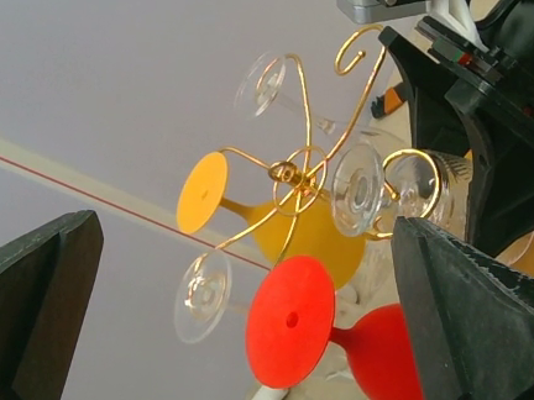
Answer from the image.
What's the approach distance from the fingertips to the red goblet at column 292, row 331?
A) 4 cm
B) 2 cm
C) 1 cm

A

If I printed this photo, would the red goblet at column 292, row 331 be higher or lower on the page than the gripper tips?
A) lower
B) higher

A

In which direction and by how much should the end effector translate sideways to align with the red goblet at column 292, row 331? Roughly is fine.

right by 2 cm

